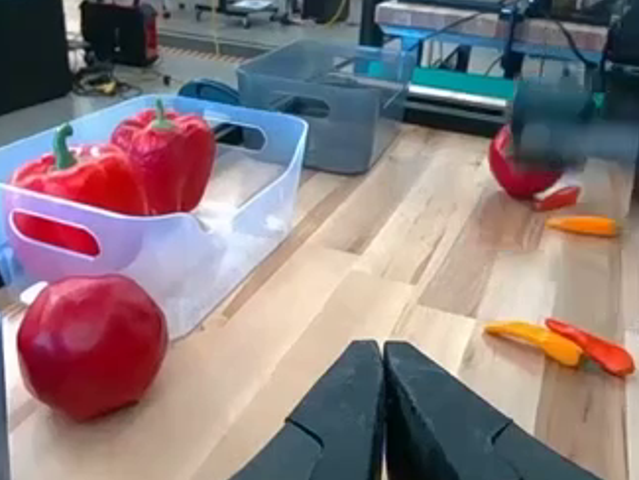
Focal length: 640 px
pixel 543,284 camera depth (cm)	43.3
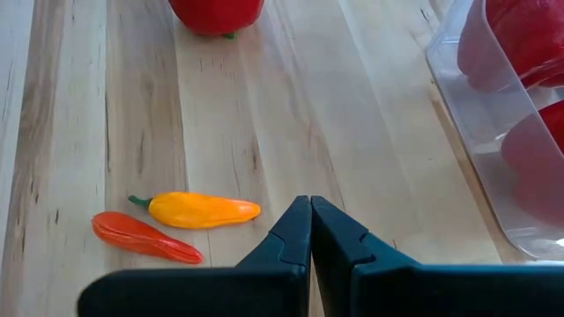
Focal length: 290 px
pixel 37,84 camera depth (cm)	17.1
